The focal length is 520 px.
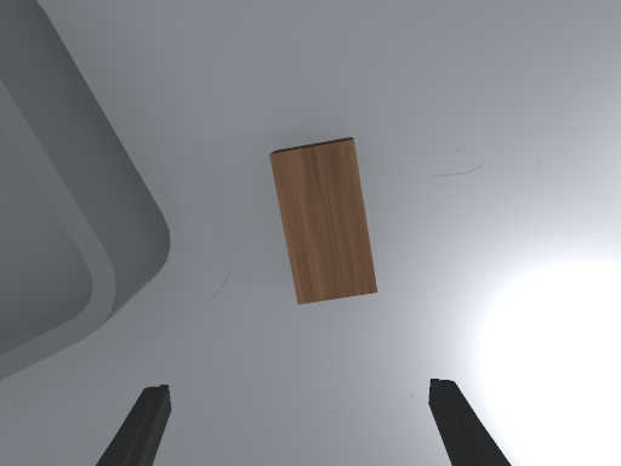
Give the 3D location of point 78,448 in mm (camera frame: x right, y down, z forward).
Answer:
(-104, 96, 232)

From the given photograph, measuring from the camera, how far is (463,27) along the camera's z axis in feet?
0.61

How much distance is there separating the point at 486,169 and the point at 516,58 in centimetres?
4.1

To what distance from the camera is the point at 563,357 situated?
214mm

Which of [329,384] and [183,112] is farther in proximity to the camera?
[329,384]

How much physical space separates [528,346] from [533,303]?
18 millimetres

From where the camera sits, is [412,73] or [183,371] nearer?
[412,73]

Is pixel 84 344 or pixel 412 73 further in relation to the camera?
pixel 84 344

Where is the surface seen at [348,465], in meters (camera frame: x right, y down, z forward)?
(0.017, 0.102, 0.229)

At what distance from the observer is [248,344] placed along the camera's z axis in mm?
218

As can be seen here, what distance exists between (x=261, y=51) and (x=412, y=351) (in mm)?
133

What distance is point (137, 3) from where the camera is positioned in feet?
0.62

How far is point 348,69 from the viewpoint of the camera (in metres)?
0.19

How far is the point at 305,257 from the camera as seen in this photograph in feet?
0.62

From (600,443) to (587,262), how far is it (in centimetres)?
8.1

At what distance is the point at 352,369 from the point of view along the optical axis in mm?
219

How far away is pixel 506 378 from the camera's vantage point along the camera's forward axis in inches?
8.55
